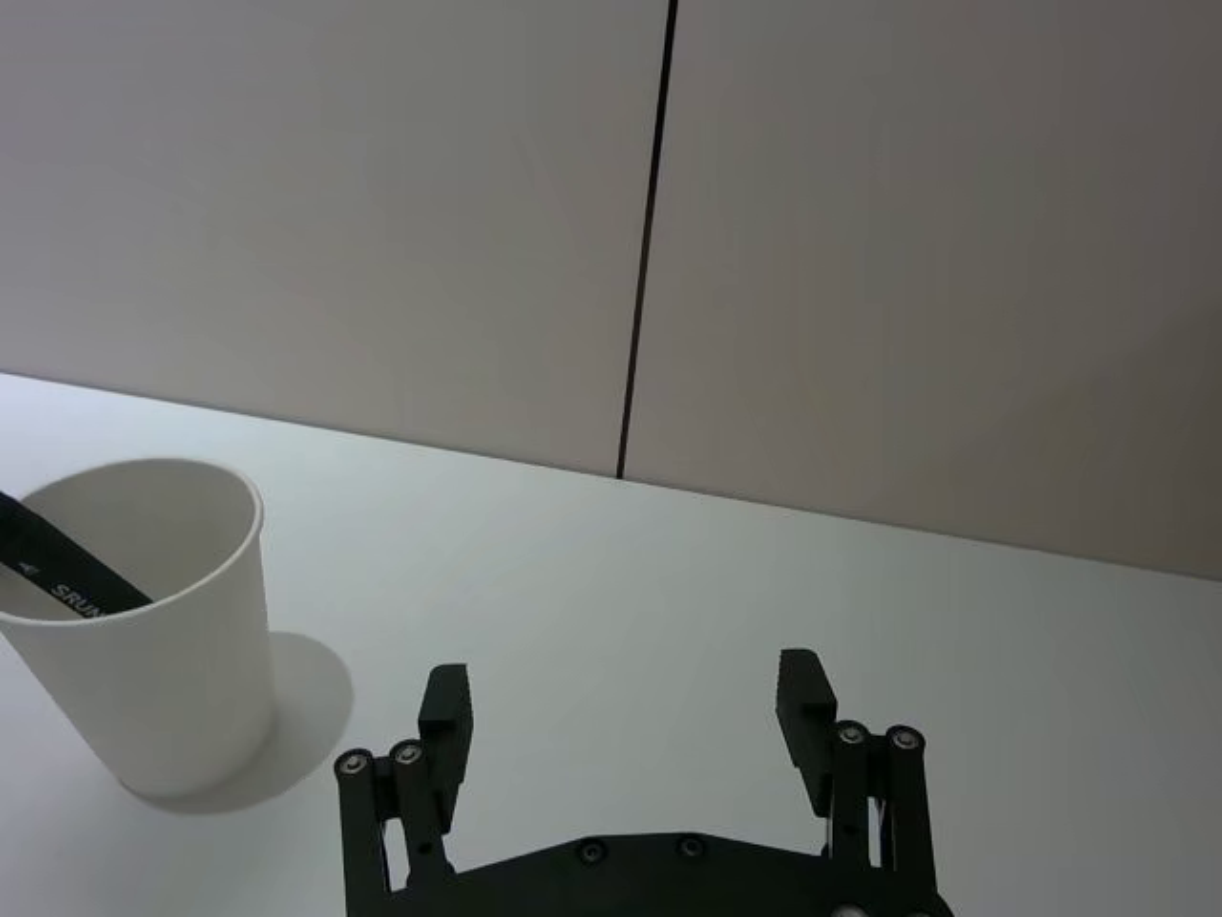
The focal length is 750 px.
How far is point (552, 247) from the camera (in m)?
0.416
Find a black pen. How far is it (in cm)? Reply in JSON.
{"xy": [35, 549], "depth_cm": 24.9}
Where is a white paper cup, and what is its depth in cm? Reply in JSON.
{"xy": [163, 682], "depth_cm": 25.1}
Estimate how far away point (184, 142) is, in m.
0.421
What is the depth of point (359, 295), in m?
0.455
